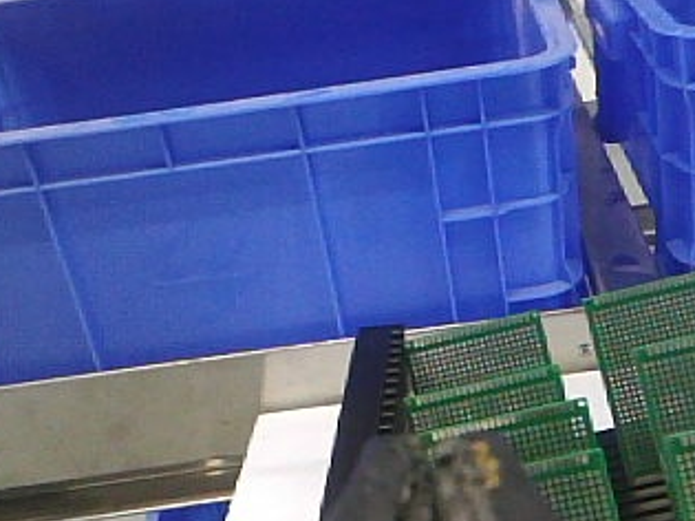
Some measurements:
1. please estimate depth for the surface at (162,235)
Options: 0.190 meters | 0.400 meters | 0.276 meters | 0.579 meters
0.579 meters
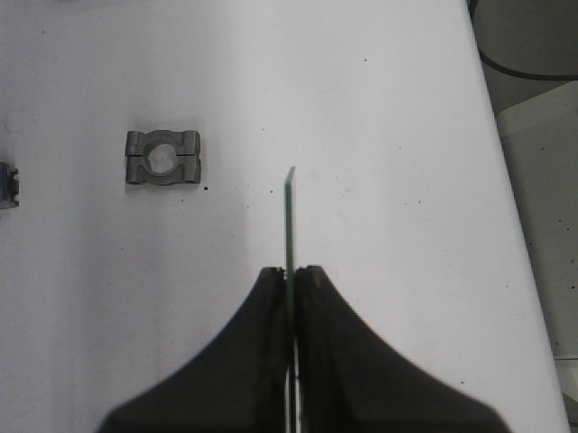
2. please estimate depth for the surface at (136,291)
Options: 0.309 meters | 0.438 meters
0.309 meters
